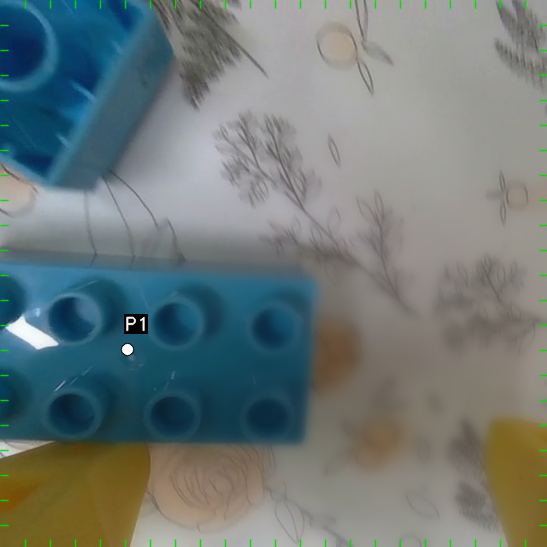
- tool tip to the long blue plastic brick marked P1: 4.4 cm
